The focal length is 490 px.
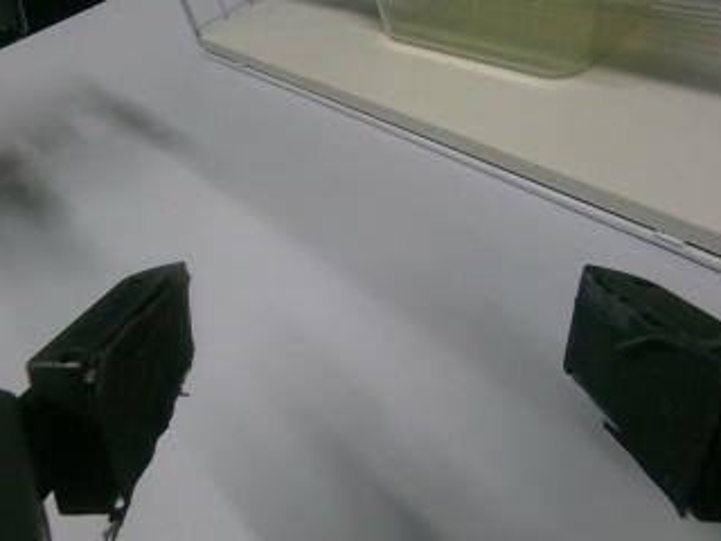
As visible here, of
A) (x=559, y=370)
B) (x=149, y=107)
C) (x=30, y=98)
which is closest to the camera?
(x=559, y=370)

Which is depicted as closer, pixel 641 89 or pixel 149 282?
pixel 149 282

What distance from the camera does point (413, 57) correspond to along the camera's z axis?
28.3 cm

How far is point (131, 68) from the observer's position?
0.378m

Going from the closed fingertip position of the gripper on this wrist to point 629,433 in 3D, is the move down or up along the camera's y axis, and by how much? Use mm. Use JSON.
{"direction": "down", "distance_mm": 19}

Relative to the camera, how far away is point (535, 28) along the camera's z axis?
23.1 cm

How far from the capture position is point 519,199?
21.7 cm

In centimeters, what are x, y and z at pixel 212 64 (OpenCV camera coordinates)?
(-11.0, -15.4, 35.8)

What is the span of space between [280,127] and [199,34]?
0.140 meters

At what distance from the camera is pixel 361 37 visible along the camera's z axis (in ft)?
1.021

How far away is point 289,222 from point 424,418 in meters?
0.114

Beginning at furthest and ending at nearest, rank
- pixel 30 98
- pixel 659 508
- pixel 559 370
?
pixel 30 98 > pixel 559 370 > pixel 659 508

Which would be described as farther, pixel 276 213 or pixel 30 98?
pixel 30 98

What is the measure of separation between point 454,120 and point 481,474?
0.160 meters

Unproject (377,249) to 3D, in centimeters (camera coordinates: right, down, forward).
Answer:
(0.7, -0.9, 21.2)

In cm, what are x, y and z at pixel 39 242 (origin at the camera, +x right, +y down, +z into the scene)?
(-17.5, -1.5, 25.5)

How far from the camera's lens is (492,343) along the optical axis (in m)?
0.174

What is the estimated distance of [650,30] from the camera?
25.7 cm

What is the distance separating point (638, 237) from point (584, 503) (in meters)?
0.105

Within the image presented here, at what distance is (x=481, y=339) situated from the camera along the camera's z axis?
176mm

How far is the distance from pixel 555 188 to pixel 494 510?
131 mm

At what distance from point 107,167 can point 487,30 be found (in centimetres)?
23.0

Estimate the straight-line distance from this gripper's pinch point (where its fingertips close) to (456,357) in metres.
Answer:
0.072

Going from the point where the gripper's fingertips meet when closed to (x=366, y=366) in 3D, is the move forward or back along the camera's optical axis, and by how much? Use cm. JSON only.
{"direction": "forward", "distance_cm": 6.3}

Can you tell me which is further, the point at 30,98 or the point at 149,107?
the point at 30,98

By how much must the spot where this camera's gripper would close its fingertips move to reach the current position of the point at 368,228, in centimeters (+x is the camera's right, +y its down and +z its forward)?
(0.1, -2.5, 10.8)

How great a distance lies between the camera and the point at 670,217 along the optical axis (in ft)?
0.590
